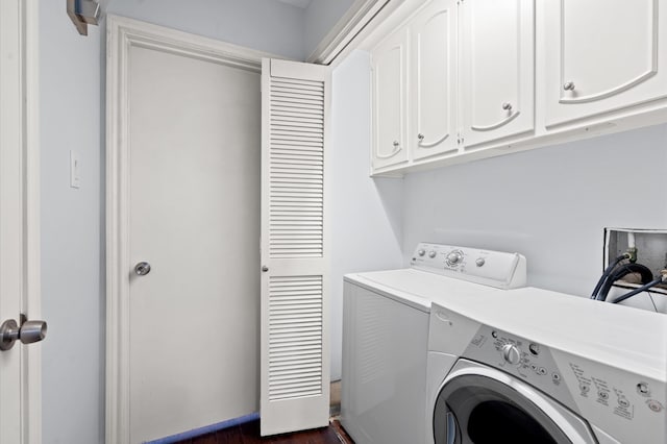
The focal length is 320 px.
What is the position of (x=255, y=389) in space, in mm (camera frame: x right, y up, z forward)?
(-475, -1022, 1970)

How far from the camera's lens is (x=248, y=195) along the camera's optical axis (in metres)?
1.95

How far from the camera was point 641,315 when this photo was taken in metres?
1.02

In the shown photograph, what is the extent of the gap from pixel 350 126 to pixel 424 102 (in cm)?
66

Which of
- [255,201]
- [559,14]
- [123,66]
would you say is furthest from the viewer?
[255,201]

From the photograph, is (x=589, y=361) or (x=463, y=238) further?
(x=463, y=238)

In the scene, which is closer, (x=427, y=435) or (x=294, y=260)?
(x=427, y=435)

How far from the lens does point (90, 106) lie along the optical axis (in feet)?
4.43

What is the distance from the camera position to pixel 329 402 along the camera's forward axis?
2.03m

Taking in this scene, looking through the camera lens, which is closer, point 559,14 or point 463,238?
point 559,14

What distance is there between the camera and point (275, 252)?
6.08ft

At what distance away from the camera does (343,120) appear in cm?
220

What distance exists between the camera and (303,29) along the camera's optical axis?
204 cm

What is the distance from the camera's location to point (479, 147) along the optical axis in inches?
54.3

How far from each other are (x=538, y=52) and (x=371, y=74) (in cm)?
117

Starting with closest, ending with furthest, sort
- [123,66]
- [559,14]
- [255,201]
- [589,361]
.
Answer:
[589,361] < [559,14] < [123,66] < [255,201]

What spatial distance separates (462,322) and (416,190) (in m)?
1.32

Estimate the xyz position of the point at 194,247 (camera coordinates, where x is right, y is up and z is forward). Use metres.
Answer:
(-0.78, -0.14, 1.81)

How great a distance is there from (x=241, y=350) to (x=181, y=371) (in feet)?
1.08

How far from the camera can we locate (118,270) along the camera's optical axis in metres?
1.57

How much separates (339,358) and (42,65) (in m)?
2.10

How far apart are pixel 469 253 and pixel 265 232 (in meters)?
1.10

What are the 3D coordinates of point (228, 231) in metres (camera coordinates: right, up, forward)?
(-0.62, -0.06, 1.90)
